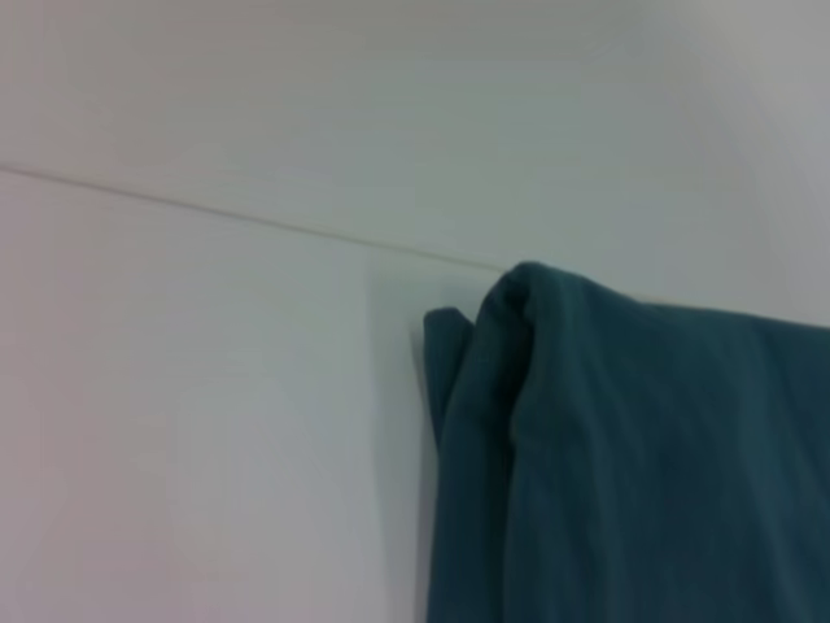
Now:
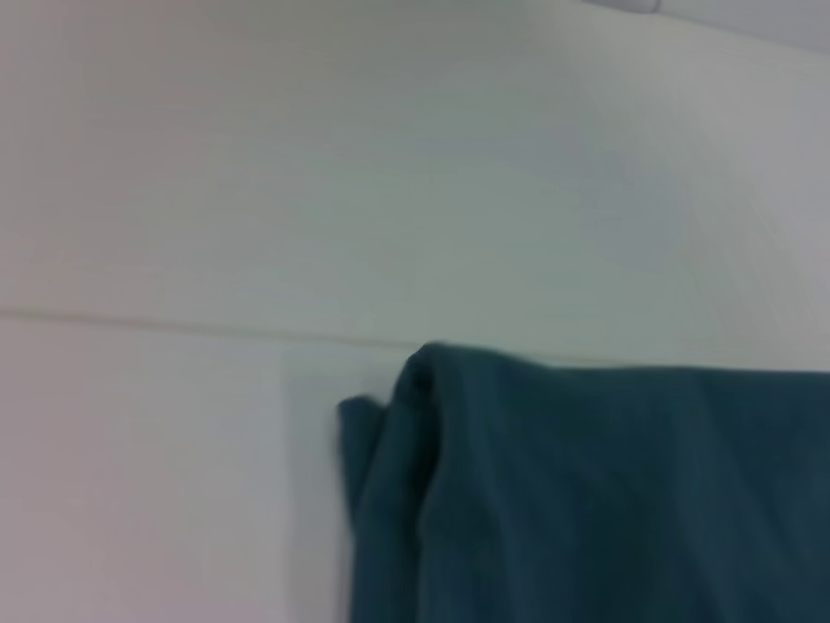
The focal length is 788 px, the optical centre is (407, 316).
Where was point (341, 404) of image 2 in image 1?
[428, 314]
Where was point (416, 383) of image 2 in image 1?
[507, 300]
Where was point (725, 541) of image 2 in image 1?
[781, 479]
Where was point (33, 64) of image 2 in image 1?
out of view
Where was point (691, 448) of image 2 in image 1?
[752, 390]
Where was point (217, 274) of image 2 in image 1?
[303, 176]
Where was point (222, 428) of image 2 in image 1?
[316, 325]
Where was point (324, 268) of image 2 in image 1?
[404, 181]
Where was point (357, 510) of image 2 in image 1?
[446, 414]
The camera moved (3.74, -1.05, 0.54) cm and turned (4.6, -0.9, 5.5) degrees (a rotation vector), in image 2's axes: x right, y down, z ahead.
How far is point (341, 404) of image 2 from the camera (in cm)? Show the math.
Same point in image 1: (428, 314)
Lens distortion: small
Without the rotation = (428, 314) rotated by (-4.6, 0.9, -5.5) degrees = (443, 375)
Disparity in x = 443 - 341 = 102 px
Pixels from centre = 443 - 407 = 36 px
Depth = (focal length * move right - pixels from centre * move ahead) / disparity = (788 * 3.74 - 36 * 0.54) / 102 = (2947.12 - 19.44) / 102 = 2927.68 / 102 = 28.7 cm
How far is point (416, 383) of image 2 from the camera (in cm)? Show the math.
Same point in image 1: (507, 300)
Lens distortion: small
Without the rotation = (507, 300) rotated by (-4.6, 0.9, -5.5) degrees = (521, 353)
Disparity in x = 521 - 416 = 105 px
Pixels from centre = 521 - 407 = 114 px
Depth = (focal length * move right - pixels from centre * move ahead) / disparity = (788 * 3.74 - 114 * 0.54) / 105 = (2947.12 - 61.56) / 105 = 2885.56 / 105 = 27.5 cm
